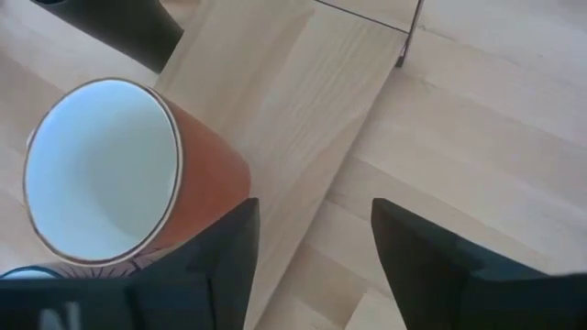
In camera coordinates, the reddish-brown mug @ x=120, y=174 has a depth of 15 centimetres.
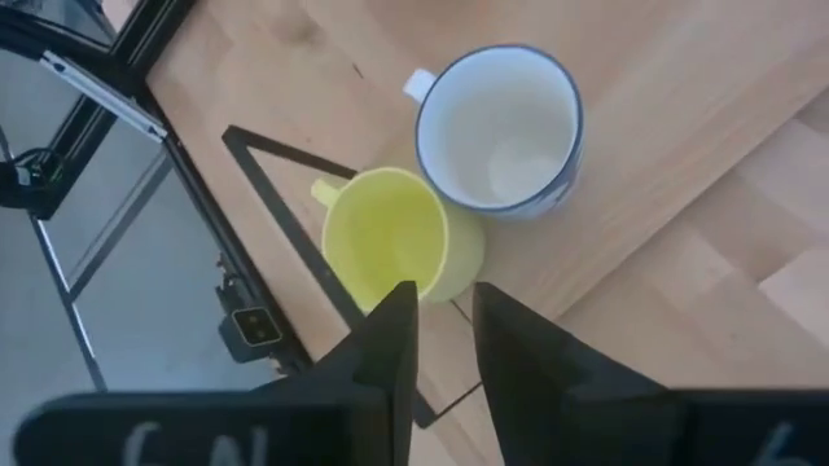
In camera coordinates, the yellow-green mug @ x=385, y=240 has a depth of 29 centimetres.
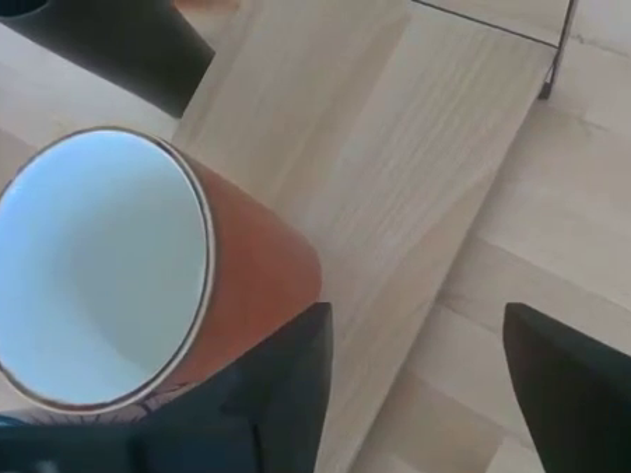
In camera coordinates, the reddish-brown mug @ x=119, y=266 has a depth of 15 centimetres.
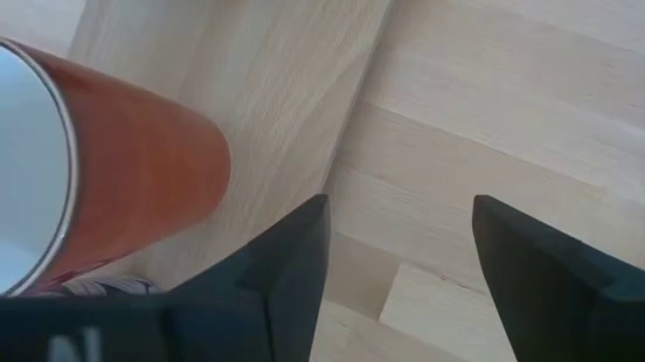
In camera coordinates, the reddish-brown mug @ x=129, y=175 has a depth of 15 centimetres.
